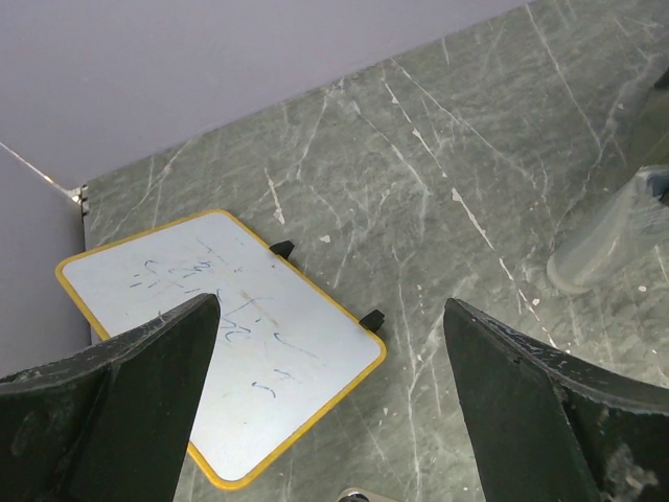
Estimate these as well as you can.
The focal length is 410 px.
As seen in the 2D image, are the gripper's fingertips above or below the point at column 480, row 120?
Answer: below
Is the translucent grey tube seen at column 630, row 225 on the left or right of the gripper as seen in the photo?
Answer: right
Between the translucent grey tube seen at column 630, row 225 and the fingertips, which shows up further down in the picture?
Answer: the fingertips
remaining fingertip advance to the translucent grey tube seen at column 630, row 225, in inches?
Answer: 5.3
